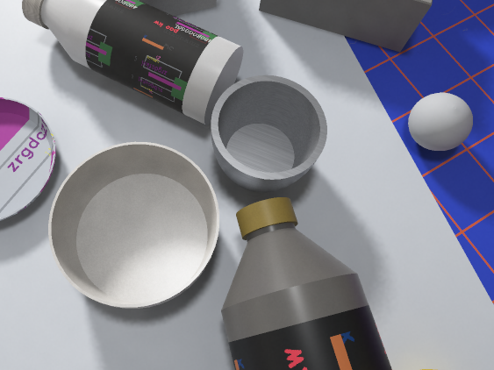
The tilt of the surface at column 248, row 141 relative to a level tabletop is 0 deg.
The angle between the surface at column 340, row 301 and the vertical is 66 deg.
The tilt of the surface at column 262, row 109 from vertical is 13 deg.
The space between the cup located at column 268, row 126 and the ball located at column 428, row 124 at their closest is 6.6 centimeters.
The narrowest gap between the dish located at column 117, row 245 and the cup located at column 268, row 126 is 1.2 centimeters.
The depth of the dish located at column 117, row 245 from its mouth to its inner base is 3.4 centimeters.
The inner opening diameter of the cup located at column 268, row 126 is 5.5 centimeters.
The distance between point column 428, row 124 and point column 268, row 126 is 9.5 centimeters.
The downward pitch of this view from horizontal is 70 deg.
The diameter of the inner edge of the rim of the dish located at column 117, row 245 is 8.5 centimeters.
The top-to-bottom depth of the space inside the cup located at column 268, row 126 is 4.0 centimeters.
